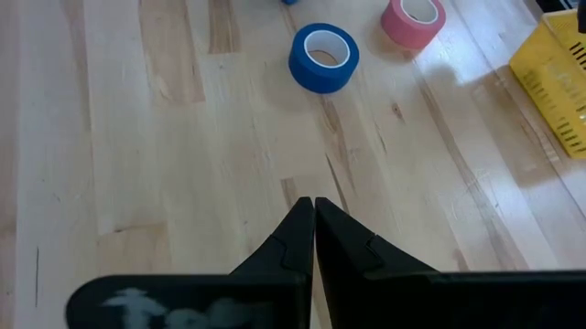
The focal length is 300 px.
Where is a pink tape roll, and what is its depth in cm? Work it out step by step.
Position in the image: (414, 17)
Opposite edges: (382, 24), (444, 24)
Apparent size = 444 - 382 = 62 px
Real size ≈ 6.2 cm
Depth = focal length × real size / apparent size = 300 × 6.2 / 62 = 30.0 cm
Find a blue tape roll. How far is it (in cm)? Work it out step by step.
Position in the image: (322, 78)
Opposite edges: (293, 43), (352, 73)
Apparent size = √((352 - 293)² + (73 - 43)²) = 66 px
Real size ≈ 5.7 cm
Depth = focal length × real size / apparent size = 300 × 5.7 / 66 = 25.9 cm
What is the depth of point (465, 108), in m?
0.301
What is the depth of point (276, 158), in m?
0.242
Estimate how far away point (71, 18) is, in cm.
25.3
